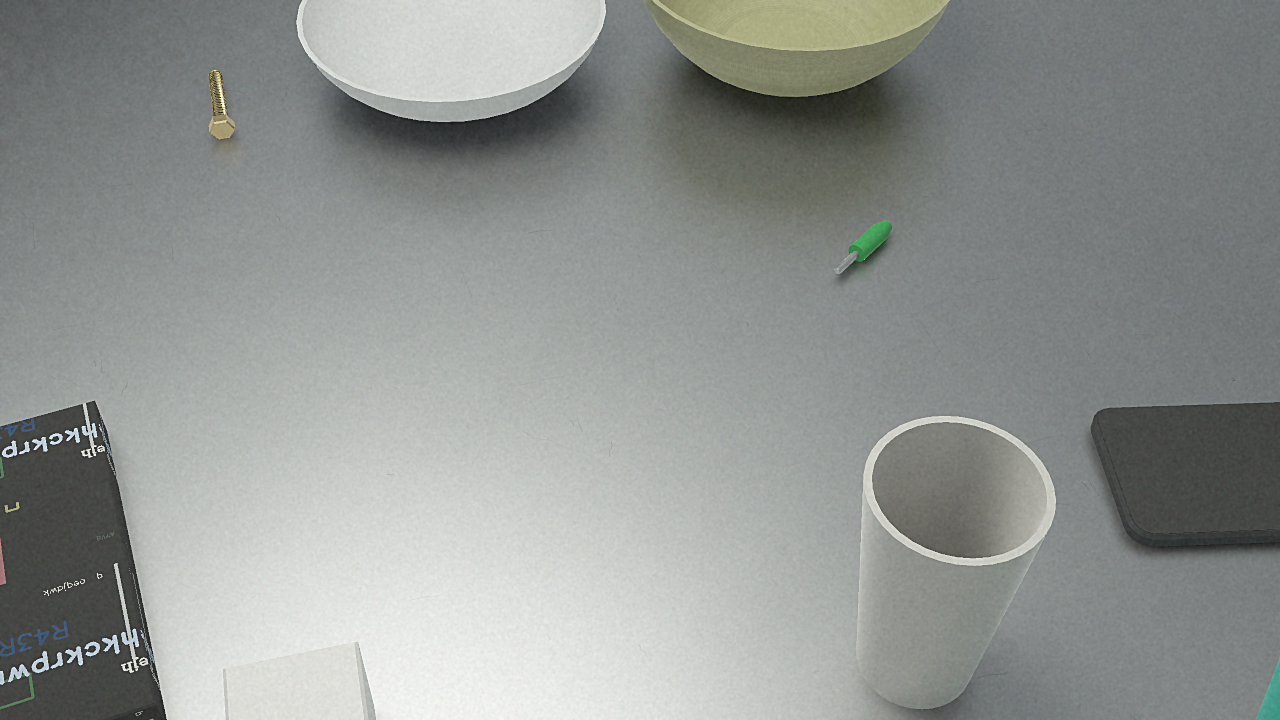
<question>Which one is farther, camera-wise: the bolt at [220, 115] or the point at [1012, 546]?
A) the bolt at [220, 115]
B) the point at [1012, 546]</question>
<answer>A</answer>
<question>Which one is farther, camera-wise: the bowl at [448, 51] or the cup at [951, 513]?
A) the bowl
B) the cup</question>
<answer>A</answer>
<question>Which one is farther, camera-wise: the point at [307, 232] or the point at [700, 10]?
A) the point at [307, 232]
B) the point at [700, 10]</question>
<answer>B</answer>
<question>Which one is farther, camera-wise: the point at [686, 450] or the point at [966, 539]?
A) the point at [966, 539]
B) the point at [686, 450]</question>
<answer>B</answer>
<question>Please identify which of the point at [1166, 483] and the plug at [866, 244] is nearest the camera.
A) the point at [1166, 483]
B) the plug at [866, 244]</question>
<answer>A</answer>
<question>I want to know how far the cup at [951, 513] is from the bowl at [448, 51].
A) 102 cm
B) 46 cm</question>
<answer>B</answer>
